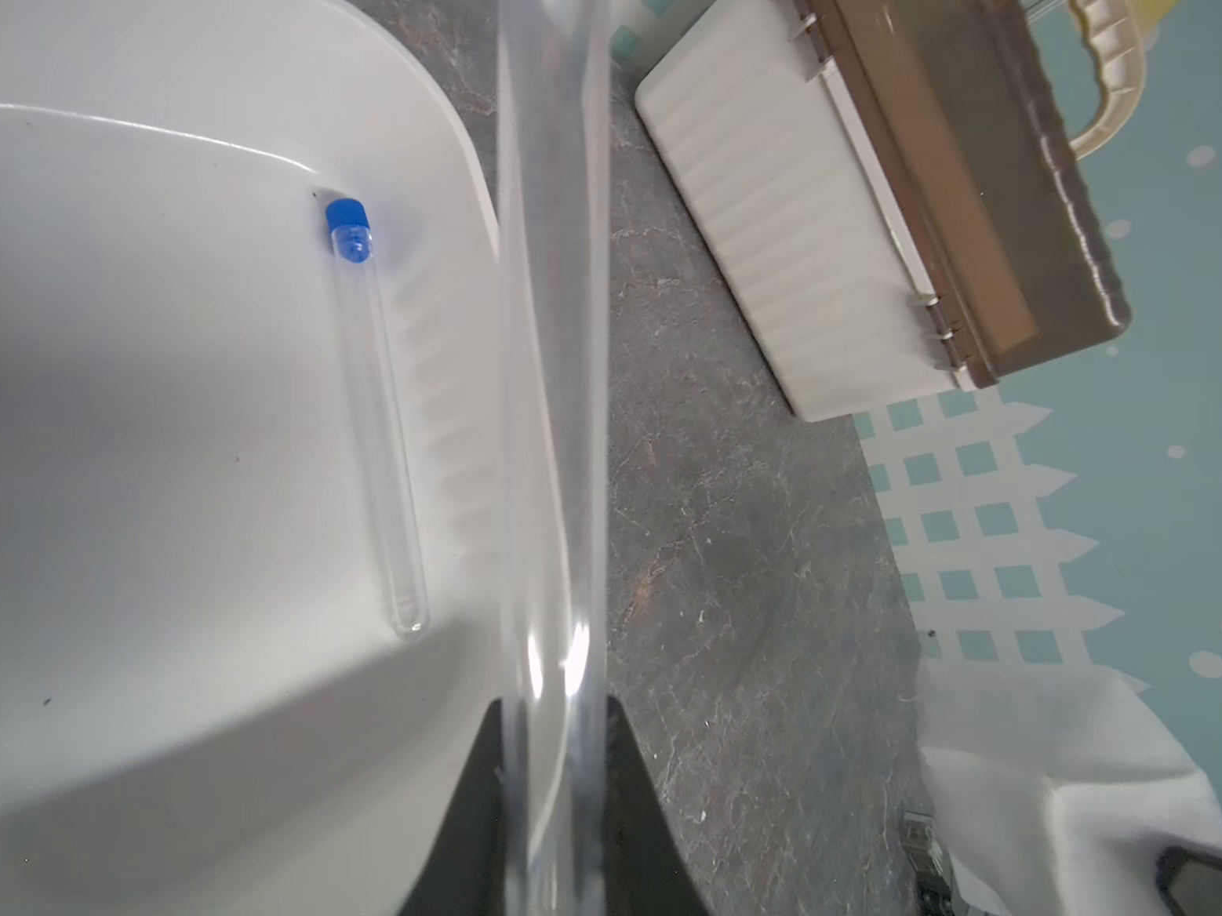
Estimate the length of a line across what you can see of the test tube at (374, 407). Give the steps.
Physical span ≈ 16.3 cm
Edge pixels: (343, 198), (408, 636)
Span in pixels = √((408 − 343)² + (636 − 198)²) = 443 px
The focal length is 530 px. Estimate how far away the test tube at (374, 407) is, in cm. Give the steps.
Depth = focal length × physical span / span in pixels = 530 × 16.3 / 443 = 19.5 cm
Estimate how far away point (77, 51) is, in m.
0.142
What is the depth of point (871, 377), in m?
0.421
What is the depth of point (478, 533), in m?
0.205
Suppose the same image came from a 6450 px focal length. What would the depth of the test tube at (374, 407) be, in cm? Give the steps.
Depth = focal length × physical span / span in pixels = 6450 × 16.3 / 443 = 237.3 cm
